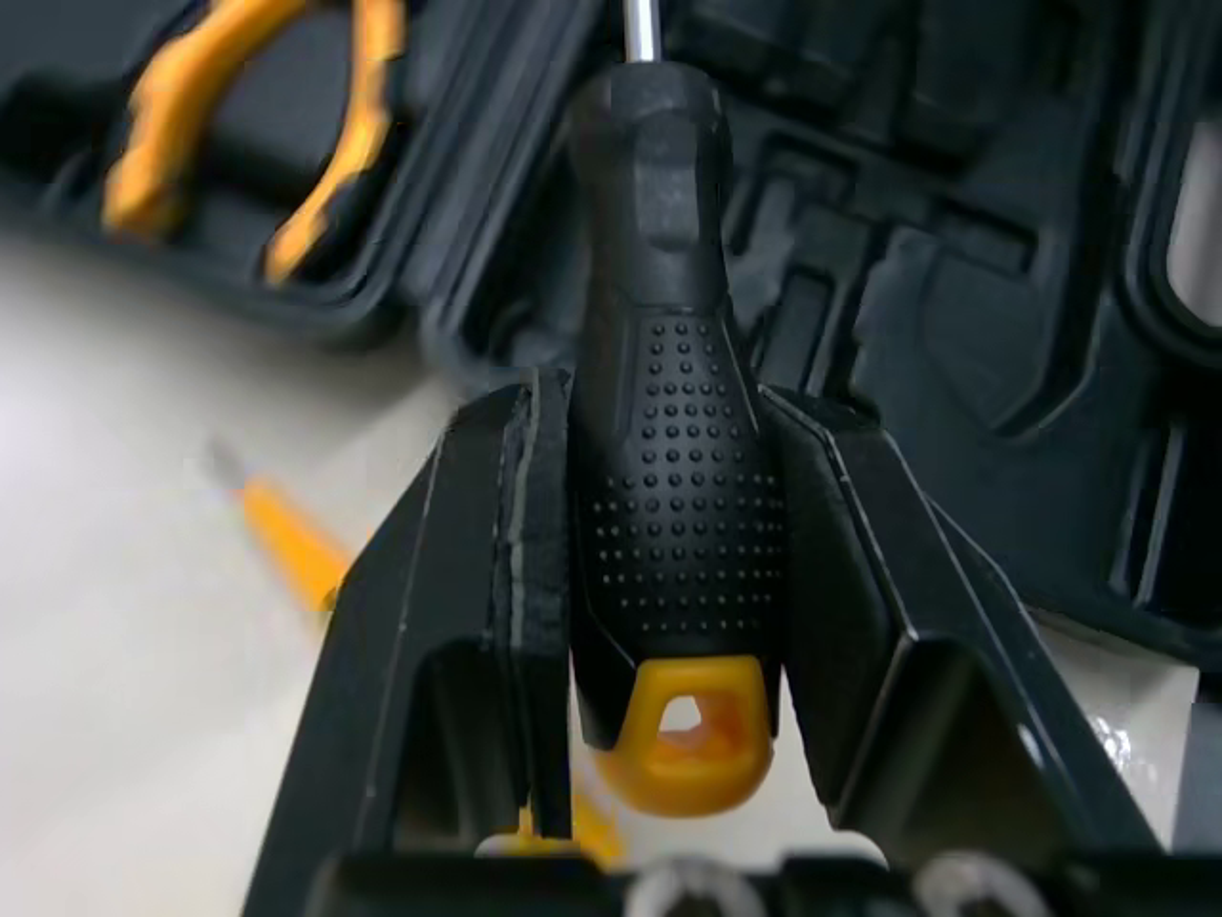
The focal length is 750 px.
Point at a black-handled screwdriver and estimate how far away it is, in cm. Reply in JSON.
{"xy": [678, 497], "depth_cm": 7.2}
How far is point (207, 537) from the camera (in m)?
0.175
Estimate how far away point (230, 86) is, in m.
0.184
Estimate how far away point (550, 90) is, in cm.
18.1
